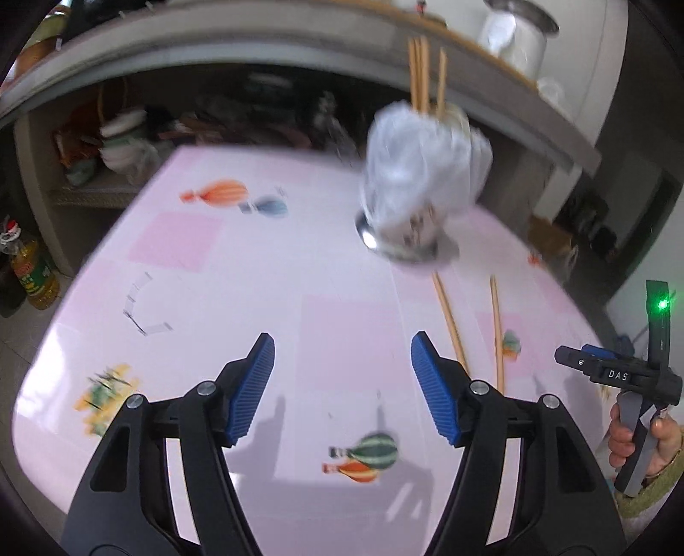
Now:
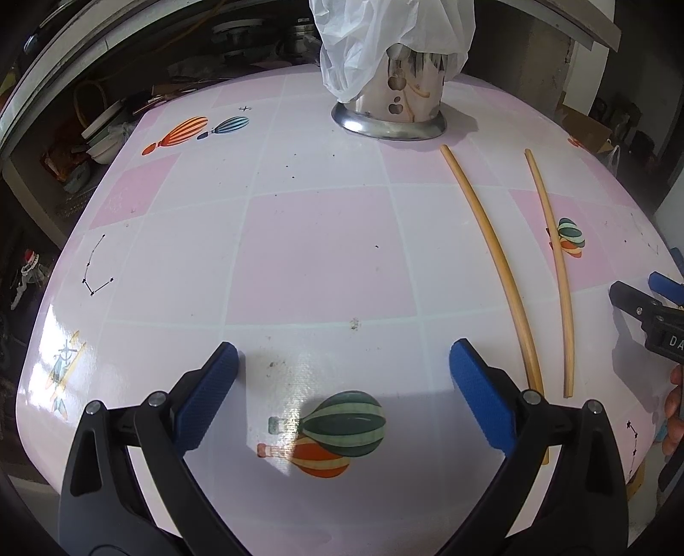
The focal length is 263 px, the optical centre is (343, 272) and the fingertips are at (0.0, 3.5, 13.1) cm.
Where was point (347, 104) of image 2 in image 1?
[373, 226]
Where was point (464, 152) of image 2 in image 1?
[447, 279]
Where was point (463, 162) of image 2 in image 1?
[446, 288]
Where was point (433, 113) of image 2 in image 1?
[431, 241]
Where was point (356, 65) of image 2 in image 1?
[394, 208]
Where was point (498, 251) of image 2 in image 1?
[462, 359]
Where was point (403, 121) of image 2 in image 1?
[410, 246]
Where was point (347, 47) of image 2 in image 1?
[392, 189]
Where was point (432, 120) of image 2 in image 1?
[429, 247]
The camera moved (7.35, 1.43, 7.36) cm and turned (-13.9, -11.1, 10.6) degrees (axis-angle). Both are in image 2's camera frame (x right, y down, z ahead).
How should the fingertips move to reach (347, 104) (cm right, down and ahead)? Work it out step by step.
Same point in image 1: (373, 226)
Lens distortion: significant, but it mostly cancels in the depth
Corrected for the turn = (373, 226) rotated by (13.9, 11.1, -10.6) degrees = (414, 142)
Parallax in x = 414 − 347 = 67 px
Pixels from centre = 414 − 343 = 71 px
Depth = (focal length × move right − pixels from centre × move ahead) ÷ parallax = (263 × 7.35 − 71 × 7.36) ÷ 67 = (1933.05 − 522.56) ÷ 67 = 1410.49 ÷ 67 = 21.1 cm
Right of the camera ≈ 0.3 cm
Down from the camera ≈ -15.7 cm
Offset = (right, down, depth) − fingertips = (0.3, -15.7, 21.1) − (0.0, 3.5, 13.1) = (0.3, -19.2, 8.0) cm
Between the fingers? no
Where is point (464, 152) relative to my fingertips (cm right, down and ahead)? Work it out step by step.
Same point in image 1: (447, 279)
Lens distortion: too large to triangulate
Depth by eye ≈ 20.2 cm
Right of the camera ≈ 10.8 cm
Down from the camera ≈ -10.7 cm
Offset = (right, down, depth) − fingertips = (10.8, -10.7, 20.2) − (0.0, 3.5, 13.1) = (10.8, -14.2, 7.1) cm
Between the fingers? no
